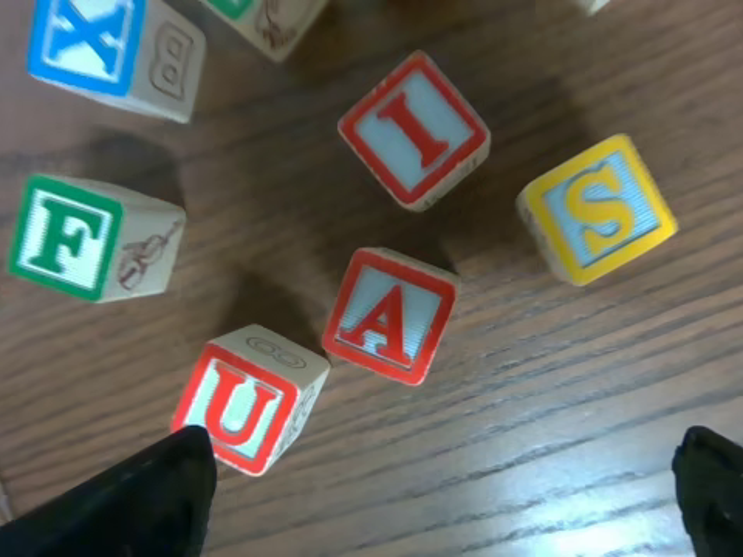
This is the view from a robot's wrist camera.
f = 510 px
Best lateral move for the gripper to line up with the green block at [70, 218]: left.
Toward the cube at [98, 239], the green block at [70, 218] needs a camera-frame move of 0.8 cm to the right, 0.6 cm down and 0.0 cm back.
